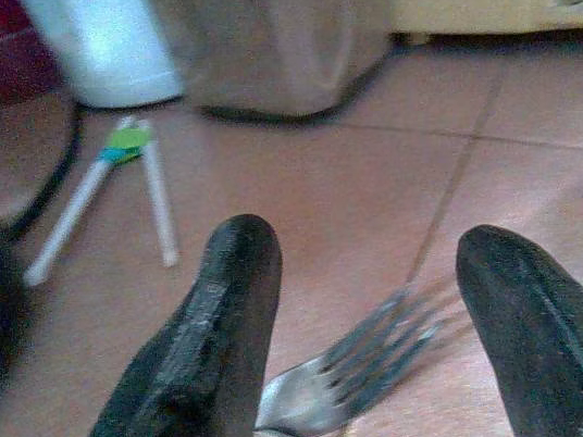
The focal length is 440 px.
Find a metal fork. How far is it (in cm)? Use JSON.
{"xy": [308, 401], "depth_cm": 13.5}
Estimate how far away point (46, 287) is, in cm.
18.2
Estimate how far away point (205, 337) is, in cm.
6.3
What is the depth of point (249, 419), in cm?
7.5
